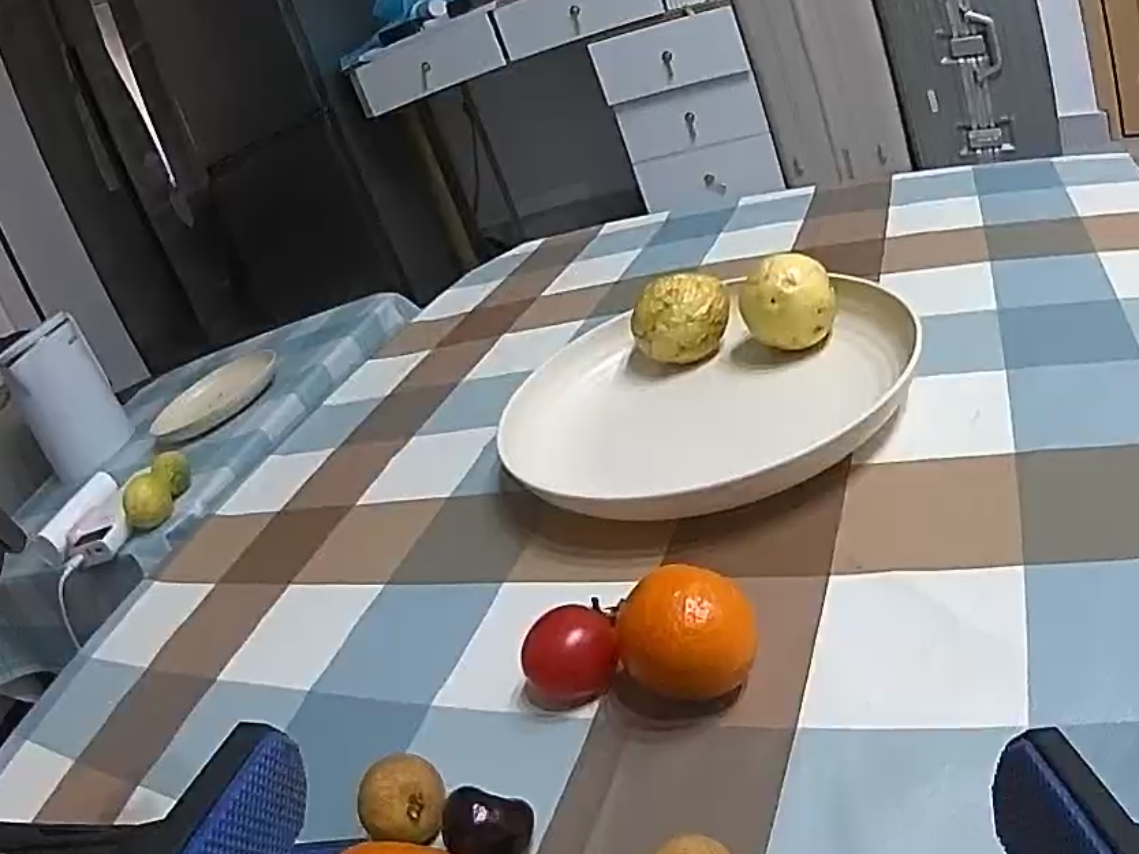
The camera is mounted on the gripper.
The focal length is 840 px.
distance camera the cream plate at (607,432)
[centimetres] 40.7 cm
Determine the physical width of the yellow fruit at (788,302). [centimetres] 4.5 cm
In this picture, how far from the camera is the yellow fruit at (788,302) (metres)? 0.384 m
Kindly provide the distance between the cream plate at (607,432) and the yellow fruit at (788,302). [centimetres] 10.8 cm
